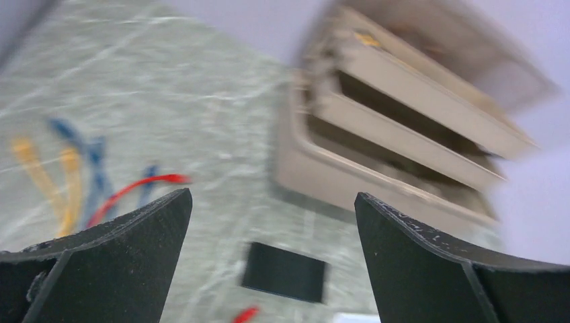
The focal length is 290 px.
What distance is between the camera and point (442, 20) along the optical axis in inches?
20.68

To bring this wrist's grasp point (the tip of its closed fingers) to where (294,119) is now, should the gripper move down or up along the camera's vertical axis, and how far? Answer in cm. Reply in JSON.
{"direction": "up", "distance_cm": 8.0}

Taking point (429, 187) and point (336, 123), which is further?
point (429, 187)

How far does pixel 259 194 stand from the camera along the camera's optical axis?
506 millimetres

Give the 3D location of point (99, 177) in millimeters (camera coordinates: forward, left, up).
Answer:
(403, 258, -19)

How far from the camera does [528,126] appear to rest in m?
0.725

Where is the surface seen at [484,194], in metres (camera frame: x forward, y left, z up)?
(0.570, -0.398, -0.061)

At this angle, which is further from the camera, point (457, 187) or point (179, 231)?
point (457, 187)

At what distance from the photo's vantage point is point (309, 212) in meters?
0.539

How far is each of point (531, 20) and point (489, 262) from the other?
0.651 meters

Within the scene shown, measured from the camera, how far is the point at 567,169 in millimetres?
748

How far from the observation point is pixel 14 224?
1.129 ft

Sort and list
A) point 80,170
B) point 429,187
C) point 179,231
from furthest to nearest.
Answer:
point 429,187, point 80,170, point 179,231

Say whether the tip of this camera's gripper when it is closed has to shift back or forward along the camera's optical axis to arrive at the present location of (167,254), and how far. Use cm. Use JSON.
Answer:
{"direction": "back", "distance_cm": 3.0}

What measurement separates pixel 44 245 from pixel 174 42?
1.782ft

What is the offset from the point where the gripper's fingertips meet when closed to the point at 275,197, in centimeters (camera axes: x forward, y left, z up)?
(36.9, 1.0, -4.3)

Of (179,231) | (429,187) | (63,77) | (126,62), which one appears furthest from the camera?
(429,187)

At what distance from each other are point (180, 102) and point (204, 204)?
0.184 meters

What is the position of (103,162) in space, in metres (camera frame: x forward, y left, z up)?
(0.412, 0.258, 0.001)

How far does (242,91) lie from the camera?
571 mm

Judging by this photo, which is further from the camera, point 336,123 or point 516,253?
point 516,253

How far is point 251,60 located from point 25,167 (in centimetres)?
42.2

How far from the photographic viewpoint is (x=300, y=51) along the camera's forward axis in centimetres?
62.7

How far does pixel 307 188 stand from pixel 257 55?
0.332m

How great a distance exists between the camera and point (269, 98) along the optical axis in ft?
1.957

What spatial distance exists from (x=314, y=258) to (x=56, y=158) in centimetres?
41.8

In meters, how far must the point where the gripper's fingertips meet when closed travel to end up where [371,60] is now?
0.299
